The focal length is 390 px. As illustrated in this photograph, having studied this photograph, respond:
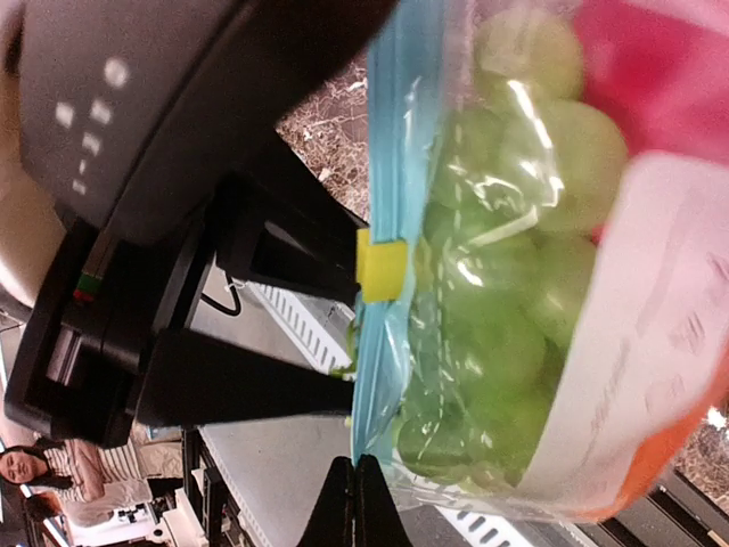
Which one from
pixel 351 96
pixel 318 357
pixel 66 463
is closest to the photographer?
pixel 351 96

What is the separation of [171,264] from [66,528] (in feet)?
12.472

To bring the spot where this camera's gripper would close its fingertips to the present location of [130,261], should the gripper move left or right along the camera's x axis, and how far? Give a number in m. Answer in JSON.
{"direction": "left", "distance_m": 0.049}

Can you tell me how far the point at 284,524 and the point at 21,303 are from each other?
43.2 centimetres

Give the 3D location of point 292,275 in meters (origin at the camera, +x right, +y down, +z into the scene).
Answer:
(-0.021, 0.000, 0.134)

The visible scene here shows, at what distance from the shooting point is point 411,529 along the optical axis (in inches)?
9.18

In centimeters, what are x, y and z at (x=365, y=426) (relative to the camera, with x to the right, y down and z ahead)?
(0.3, 3.7, 9.0)

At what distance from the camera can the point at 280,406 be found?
8.4 centimetres

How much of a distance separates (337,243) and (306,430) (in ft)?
0.865

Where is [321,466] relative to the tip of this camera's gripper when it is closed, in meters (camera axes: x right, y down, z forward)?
(-0.028, 0.115, 0.217)

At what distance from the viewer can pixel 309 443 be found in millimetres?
323

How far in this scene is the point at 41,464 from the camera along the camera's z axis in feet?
4.215

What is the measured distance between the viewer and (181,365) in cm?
7.4

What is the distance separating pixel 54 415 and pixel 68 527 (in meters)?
3.754

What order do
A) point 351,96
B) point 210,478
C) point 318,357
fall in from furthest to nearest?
point 210,478 > point 318,357 > point 351,96

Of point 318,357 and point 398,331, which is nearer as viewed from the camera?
point 398,331

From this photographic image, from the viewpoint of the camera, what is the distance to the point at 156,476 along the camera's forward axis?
5.212ft

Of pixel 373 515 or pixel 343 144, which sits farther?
pixel 343 144

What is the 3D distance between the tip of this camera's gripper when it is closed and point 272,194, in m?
0.075

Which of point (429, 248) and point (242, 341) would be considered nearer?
point (429, 248)

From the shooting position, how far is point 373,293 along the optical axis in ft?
0.272

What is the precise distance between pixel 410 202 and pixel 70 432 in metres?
0.093

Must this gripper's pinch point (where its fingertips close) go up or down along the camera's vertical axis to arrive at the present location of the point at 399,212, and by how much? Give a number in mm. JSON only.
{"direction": "up", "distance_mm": 65}

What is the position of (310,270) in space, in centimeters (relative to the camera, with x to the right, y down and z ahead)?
(-1.5, -0.1, 13.4)

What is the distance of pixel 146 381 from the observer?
0.070 meters

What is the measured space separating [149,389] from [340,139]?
0.226 m

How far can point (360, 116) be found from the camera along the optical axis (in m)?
0.243
